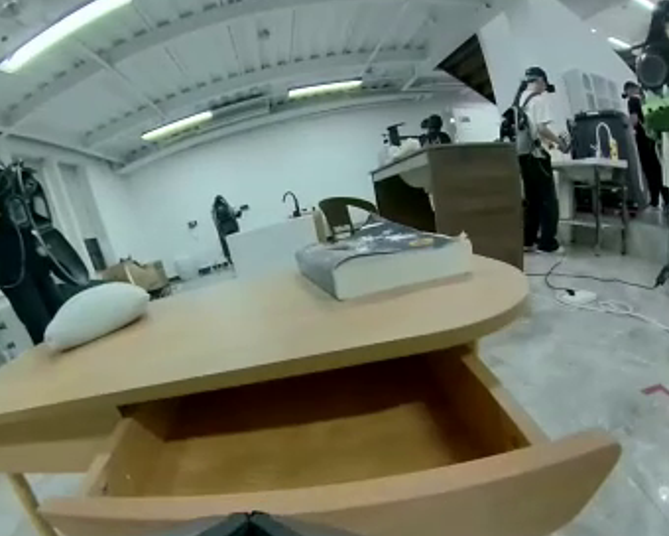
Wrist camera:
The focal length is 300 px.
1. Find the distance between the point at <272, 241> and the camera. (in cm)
250.9 centimetres
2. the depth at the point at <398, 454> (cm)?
22.5 centimetres
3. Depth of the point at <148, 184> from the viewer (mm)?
4626 millimetres
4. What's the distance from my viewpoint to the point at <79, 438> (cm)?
21.4 centimetres
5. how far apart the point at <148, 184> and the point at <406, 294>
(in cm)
556.8 centimetres
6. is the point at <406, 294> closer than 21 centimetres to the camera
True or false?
false
